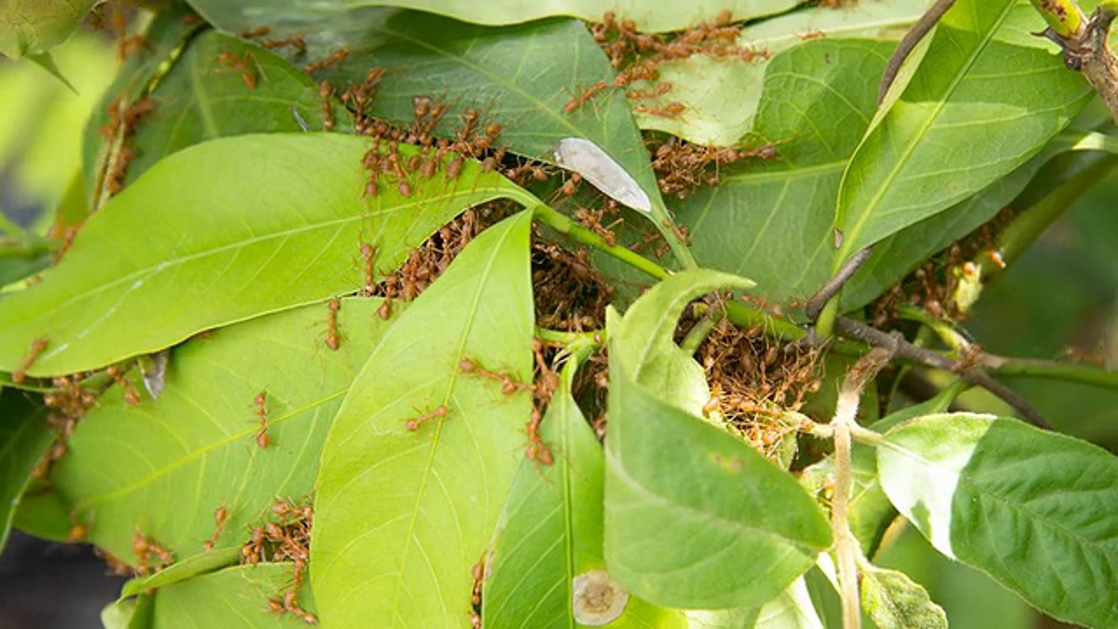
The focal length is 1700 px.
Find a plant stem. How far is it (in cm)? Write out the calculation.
Position in the image: (593, 238)
Edges: (517, 200), (666, 276)
Apparent span = sqrt((666 - 517)^2 + (276 - 200)^2) = 167 px
Actual span ≈ 2.5 cm
Distance from the camera = focal length * actual span / apparent span = 1700 * 2.5 / 167 = 25.4 cm
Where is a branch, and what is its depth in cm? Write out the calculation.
Position in the image: (940, 364)
Edges: (839, 318), (1050, 425)
Apparent span = sqrt((1050 - 839)^2 + (425 - 318)^2) = 237 px
Actual span ≈ 3.9 cm
Distance from the camera = focal length * actual span / apparent span = 1700 * 3.9 / 237 = 28.0 cm
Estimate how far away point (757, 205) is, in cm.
27.5
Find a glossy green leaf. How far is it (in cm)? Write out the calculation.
Position in the image: (477, 76)
Edges: (205, 9), (634, 124)
Apparent span = sqrt((634 - 205)^2 + (124 - 9)^2) = 444 px
Actual span ≈ 7.3 cm
Distance from the camera = focal length * actual span / apparent span = 1700 * 7.3 / 444 = 28.0 cm
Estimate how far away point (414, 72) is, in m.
0.282
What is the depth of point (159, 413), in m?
0.284
